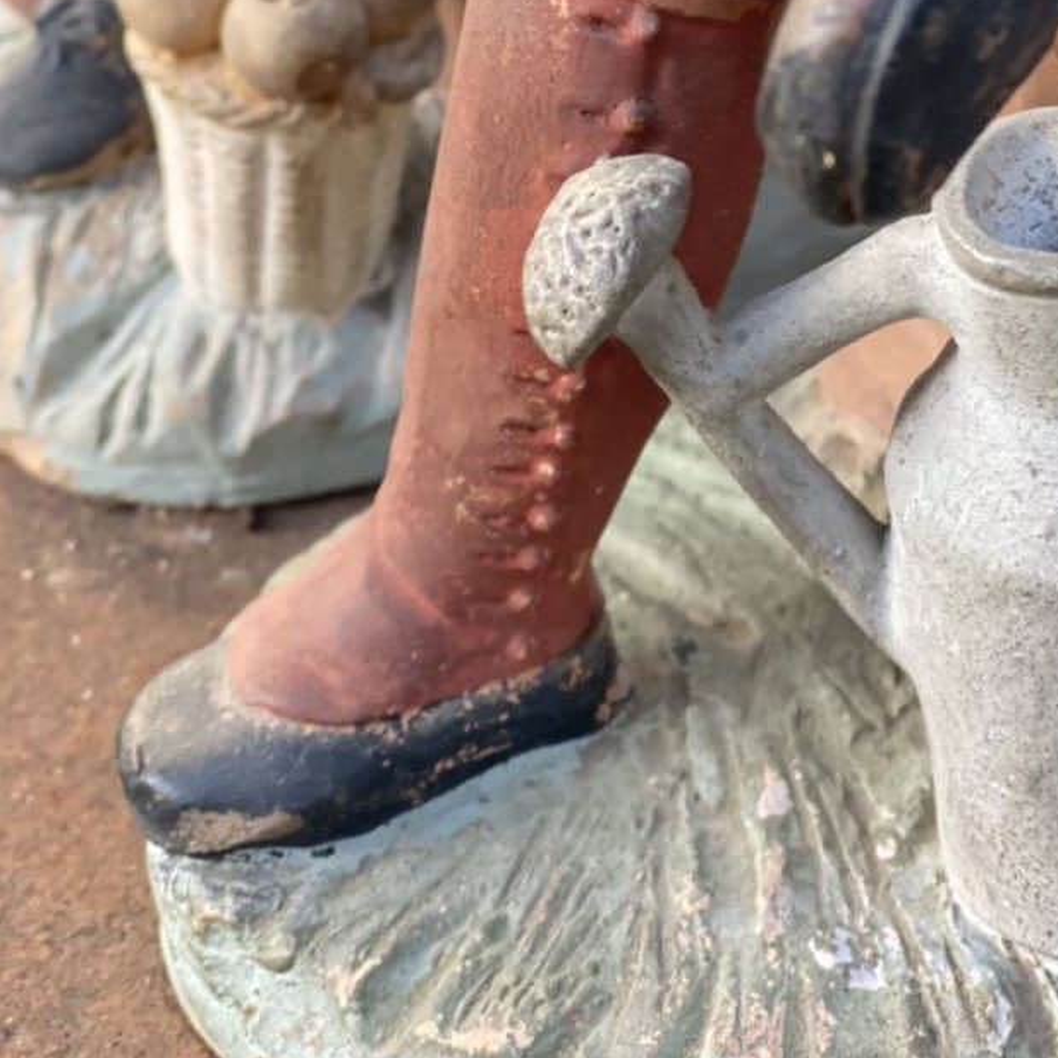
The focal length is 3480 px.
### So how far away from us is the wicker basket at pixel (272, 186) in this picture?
The depth is 40.8 centimeters.

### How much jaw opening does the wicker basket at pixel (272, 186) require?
Around 3.0 centimeters, I'd say.

